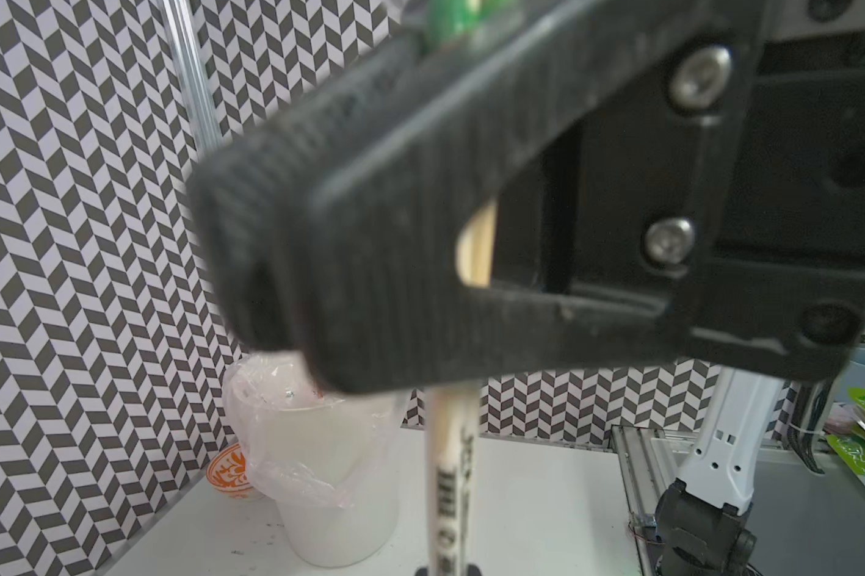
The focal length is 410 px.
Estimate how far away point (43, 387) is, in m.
0.480
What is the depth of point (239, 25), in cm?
60.3
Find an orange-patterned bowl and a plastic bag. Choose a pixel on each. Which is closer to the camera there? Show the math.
Orange-patterned bowl: pixel (226, 469), depth ≈ 62.3 cm
Plastic bag: pixel (315, 439), depth ≈ 42.7 cm
Depths: 42.7 < 62.3
Answer: plastic bag
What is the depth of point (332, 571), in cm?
52.4
